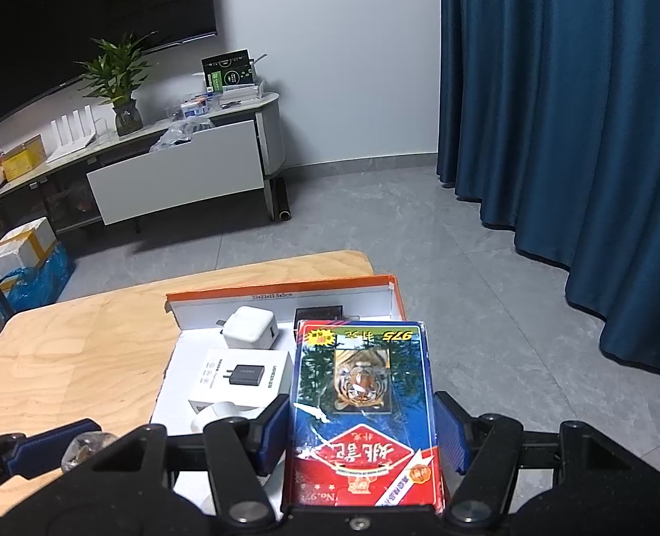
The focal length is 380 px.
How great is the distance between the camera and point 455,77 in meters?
1.24

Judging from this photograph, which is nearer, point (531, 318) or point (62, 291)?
point (531, 318)

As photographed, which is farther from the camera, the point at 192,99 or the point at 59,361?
the point at 192,99

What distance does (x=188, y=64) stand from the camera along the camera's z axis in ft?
4.27

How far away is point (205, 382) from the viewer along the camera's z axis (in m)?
0.28

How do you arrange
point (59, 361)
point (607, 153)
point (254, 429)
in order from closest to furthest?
point (254, 429) < point (59, 361) < point (607, 153)

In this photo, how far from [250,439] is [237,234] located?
127.9 cm

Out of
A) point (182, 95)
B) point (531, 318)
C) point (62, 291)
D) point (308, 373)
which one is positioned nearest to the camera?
point (308, 373)

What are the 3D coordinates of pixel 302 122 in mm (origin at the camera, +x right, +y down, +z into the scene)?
(-124, -613, 1525)

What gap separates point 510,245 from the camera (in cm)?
112.3

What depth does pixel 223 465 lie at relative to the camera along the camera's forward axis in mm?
69

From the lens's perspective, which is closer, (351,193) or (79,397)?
(79,397)

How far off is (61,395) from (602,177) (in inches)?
40.93

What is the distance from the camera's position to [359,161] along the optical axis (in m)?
1.65

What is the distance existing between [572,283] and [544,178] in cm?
29.8

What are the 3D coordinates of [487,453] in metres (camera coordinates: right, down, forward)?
(0.034, 0.039, 0.070)

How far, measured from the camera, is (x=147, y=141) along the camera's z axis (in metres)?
1.13

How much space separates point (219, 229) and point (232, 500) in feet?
4.53

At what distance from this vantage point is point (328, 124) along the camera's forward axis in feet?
5.06

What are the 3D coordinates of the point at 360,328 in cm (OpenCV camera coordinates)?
(1.2, 2.4, 14.7)

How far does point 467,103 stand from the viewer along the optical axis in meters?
1.19

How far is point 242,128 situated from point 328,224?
1.476 ft

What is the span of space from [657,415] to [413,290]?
2.291 feet
